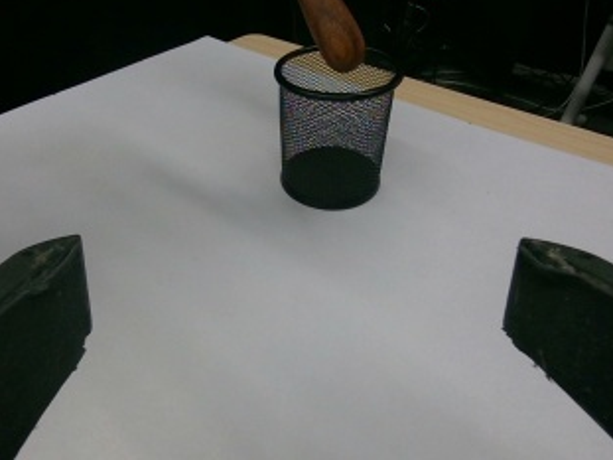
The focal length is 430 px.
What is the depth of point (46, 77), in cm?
83.0
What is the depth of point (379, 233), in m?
0.318
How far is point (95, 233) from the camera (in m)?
0.332
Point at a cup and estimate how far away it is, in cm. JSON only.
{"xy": [336, 103], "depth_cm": 27.8}
